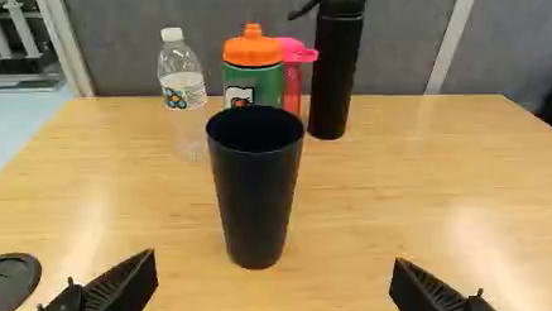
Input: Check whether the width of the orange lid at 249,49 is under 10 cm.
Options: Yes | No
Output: Yes
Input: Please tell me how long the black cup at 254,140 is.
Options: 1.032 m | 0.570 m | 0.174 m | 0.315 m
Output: 0.174 m
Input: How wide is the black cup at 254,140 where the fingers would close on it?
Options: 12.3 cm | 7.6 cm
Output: 7.6 cm
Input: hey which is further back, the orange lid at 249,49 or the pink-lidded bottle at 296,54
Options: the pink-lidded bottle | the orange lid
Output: the pink-lidded bottle
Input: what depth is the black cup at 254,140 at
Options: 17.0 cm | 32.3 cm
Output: 32.3 cm
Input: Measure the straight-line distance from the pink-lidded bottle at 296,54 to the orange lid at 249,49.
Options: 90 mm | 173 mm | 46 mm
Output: 173 mm
